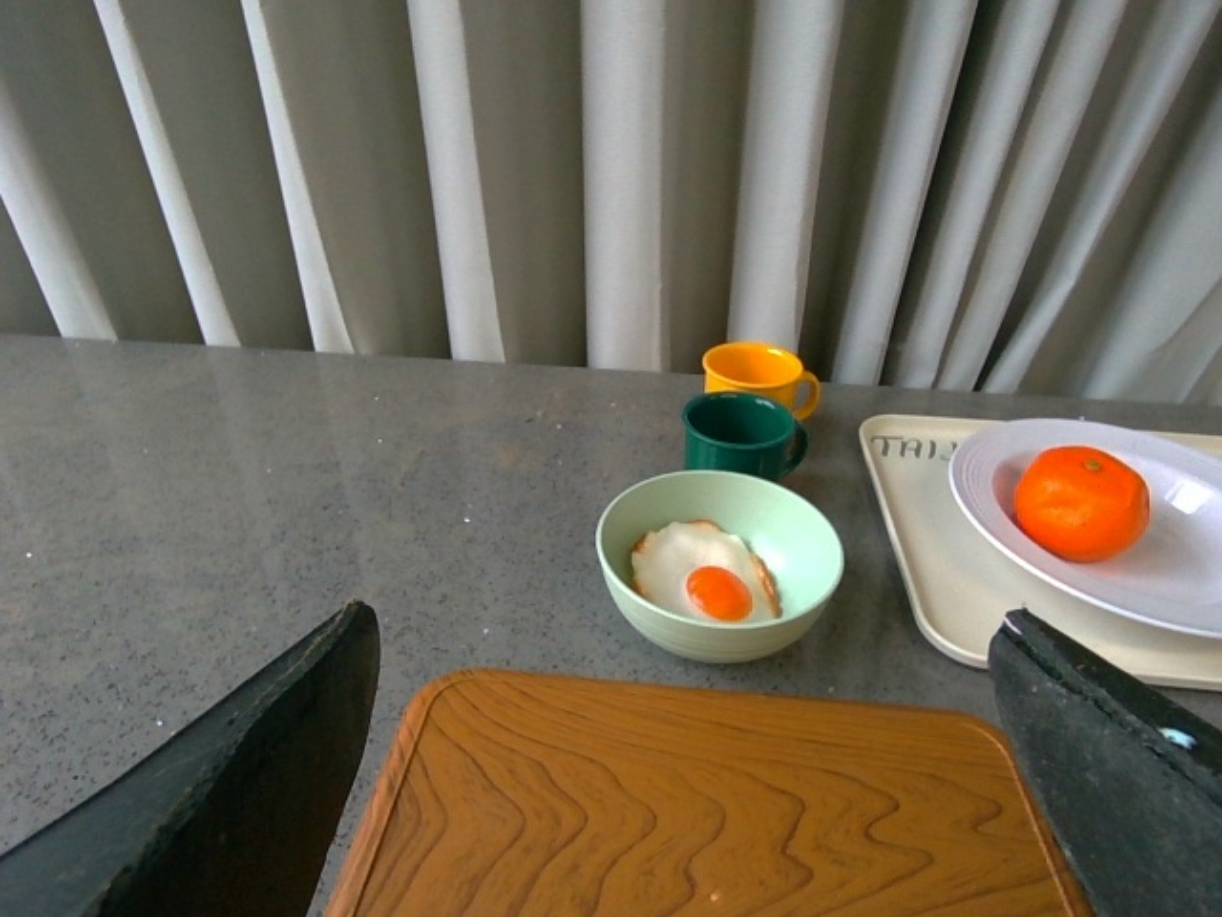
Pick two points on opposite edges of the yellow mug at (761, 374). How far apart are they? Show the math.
True size ≈ 9.9 cm
Edge pixels: (703, 356), (820, 393)
Apparent size = √((820 - 703)² + (393 - 356)²) = 123 px
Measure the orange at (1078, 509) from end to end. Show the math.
True size ≈ 7.1 cm
Edge pixels: (1051, 550), (1114, 456)
Apparent size = √((1114 - 1051)² + (550 - 456)²) = 113 px
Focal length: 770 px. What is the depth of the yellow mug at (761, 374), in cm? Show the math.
Depth = focal length × true size / apparent size = 770 × 9.9 / 123 = 62.0 cm
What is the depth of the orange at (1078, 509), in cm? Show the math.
Depth = focal length × true size / apparent size = 770 × 7.1 / 113 = 48.4 cm
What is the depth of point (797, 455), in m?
0.534
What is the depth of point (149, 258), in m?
0.731
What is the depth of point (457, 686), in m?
0.377
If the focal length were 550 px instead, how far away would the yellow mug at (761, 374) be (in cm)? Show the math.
Depth = focal length × true size / apparent size = 550 × 9.9 / 123 = 44.3 cm
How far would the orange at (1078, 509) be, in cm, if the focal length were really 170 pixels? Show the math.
Depth = focal length × true size / apparent size = 170 × 7.1 / 113 = 10.7 cm
